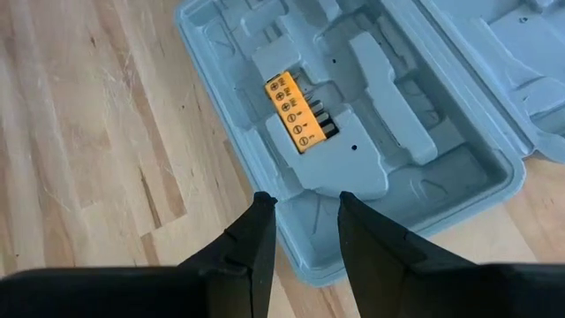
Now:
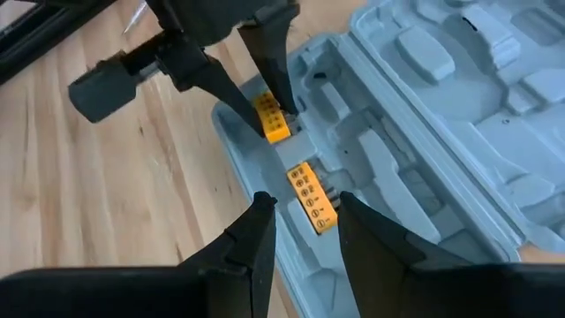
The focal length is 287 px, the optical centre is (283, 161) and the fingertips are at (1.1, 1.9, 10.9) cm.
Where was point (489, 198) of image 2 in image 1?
[497, 105]
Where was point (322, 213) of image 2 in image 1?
[305, 129]
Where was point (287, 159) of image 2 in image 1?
[265, 68]
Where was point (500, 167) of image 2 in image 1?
[511, 70]
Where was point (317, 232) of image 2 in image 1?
[299, 151]
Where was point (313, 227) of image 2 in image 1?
[295, 145]
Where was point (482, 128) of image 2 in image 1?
[496, 27]
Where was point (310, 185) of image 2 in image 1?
[292, 98]
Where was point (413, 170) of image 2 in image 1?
[411, 80]
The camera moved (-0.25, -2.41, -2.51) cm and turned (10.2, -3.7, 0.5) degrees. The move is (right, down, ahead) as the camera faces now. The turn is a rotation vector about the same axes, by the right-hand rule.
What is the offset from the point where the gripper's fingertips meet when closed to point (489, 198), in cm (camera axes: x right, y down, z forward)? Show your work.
Match in image 1: (497, 105)
Lens distortion: small
Corrected for the turn = (497, 105) rotated by (-10.2, 3.7, -0.5) degrees = (522, 153)
Disparity in y = 153 - 198 = -45 px
Pixels from centre = 153 - 161 = -8 px
Depth = (focal length * move down - pixels from centre * move ahead) / disparity = (287 * (-2.41) - (-8) * (-2.51)) / (-45) = (-691.67 - 20.08) / (-45) = -711.75 / (-45) = 15.8 cm
Right of the camera: about 11.5 cm
Down from the camera: about 2.1 cm
From the fingertips = (right, down, depth) - fingertips = (11.5, 2.1, 15.8) - (1.1, 1.9, 10.9) = (10.4, 0.2, 4.9) cm
Would the fingertips close on that exact spot? no
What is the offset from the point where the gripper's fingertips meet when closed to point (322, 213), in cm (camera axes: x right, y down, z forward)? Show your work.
Match in image 1: (305, 129)
Lens distortion: small
Corrected for the turn = (305, 129) rotated by (-10.2, 3.7, -0.5) degrees = (324, 180)
Disparity in y = 180 - 213 = -33 px
Pixels from centre = 180 - 161 = 19 px
Depth = (focal length * move down - pixels from centre * move ahead) / disparity = (287 * (-2.41) - 19 * (-2.51)) / (-33) = (-691.67 - (-47.69)) / (-33) = -643.98 / (-33) = 19.5 cm
Right of the camera = (x - centre x) * depth / focal length = (322 - 283) * 19.5 / 287 = 2.6 cm
Down from the camera = (y - centre y) * depth / focal length = (213 - 161) * 19.5 / 287 = 3.5 cm
From the fingertips = (right, down, depth) - fingertips = (2.6, 3.5, 19.5) - (1.1, 1.9, 10.9) = (1.5, 1.6, 8.6) cm
Would the fingertips close on that exact spot? no
